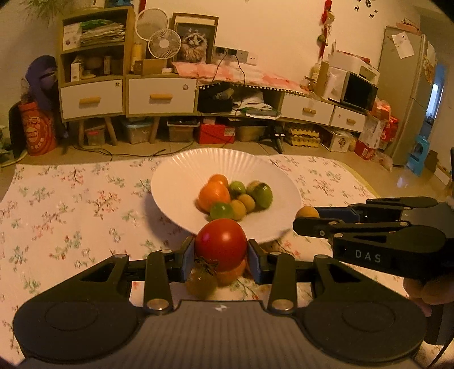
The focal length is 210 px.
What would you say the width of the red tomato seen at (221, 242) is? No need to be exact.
34 mm
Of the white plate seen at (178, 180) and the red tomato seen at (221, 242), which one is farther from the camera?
The white plate
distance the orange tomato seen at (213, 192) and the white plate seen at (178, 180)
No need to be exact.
66 mm
